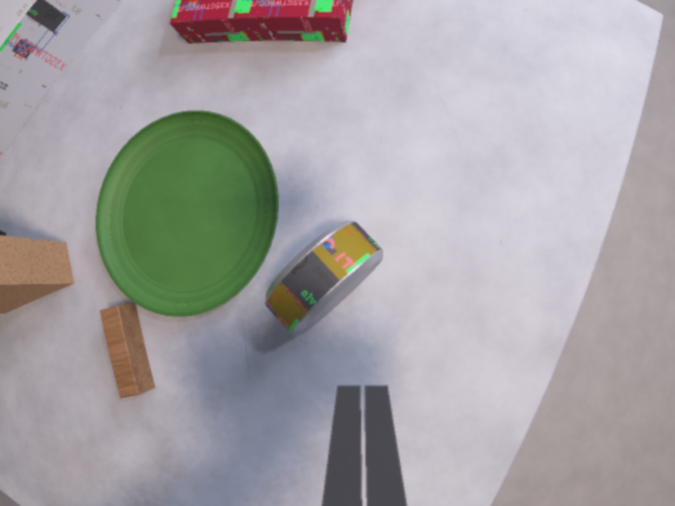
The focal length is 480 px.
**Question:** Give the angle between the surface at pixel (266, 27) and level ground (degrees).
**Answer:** 90°

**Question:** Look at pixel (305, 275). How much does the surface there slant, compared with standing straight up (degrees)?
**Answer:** 87°

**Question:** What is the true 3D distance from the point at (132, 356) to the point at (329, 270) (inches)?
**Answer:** 7.8 inches

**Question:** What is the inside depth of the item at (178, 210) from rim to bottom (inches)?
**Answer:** 0.5 inches

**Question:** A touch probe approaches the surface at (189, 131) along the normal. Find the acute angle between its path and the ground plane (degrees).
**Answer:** 69°

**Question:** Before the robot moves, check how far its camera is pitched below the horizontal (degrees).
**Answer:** 81°

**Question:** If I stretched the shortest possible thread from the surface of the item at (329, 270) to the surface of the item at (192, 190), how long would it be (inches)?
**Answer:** 1.0 inches

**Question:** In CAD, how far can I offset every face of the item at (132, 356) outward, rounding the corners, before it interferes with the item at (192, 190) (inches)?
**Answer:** 0.2 inches

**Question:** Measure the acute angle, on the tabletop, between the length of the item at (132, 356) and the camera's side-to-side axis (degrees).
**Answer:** 77°

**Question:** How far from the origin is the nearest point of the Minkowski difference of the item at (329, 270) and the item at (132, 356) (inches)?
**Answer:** 5.2 inches

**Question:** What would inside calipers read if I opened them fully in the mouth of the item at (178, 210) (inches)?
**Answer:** 6.6 inches

